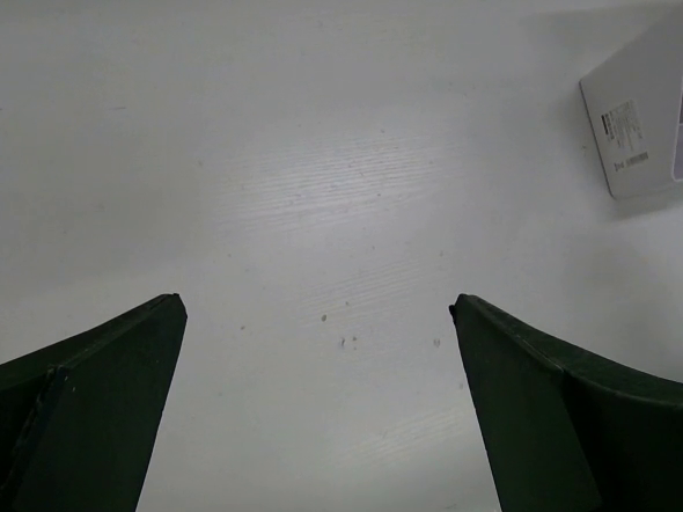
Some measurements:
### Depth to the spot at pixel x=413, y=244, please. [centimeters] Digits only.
42.9

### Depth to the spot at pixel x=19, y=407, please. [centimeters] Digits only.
7.3

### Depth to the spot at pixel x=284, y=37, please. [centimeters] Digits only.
42.8

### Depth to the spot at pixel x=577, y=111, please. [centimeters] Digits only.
49.5

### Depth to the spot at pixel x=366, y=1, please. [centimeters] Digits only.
45.4

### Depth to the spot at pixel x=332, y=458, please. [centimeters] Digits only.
38.4

